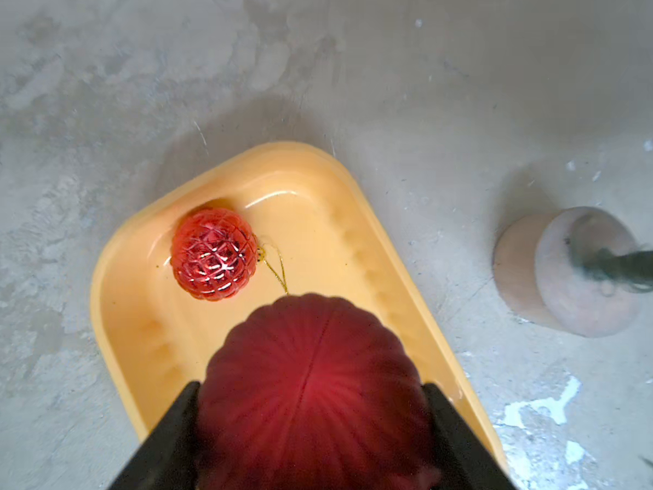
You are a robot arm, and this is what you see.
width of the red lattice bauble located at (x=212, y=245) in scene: 5.2 centimeters
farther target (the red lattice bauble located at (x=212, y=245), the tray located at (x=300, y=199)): the tray
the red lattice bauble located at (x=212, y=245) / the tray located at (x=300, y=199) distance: 7.9 centimeters
